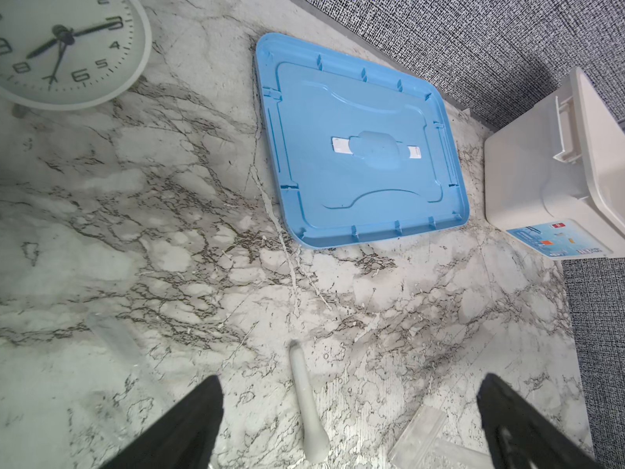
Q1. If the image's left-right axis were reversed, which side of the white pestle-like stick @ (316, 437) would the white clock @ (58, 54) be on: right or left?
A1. right

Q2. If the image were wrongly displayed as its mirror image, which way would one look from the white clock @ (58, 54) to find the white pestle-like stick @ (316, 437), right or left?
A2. left

